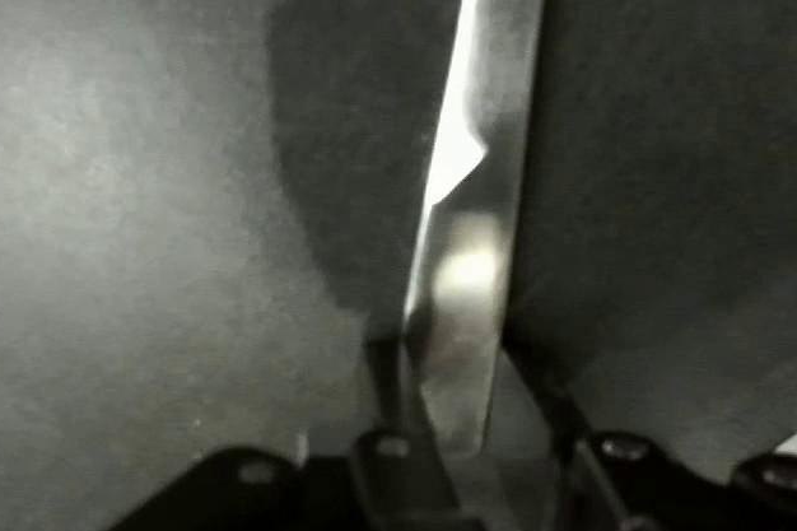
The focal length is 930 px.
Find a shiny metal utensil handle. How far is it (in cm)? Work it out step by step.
Pixel: (478, 150)
Edges: (434, 140), (523, 156)
Size in pixels = sqrt((523 - 434)^2 + (156 - 140)^2) = 90 px
Real size ≈ 1.5 cm
Depth = focal length * real size / size in pixels = 930 * 1.5 / 90 = 15.5 cm
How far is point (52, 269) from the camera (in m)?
0.168
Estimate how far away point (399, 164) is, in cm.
15.4
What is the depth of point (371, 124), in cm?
15.1
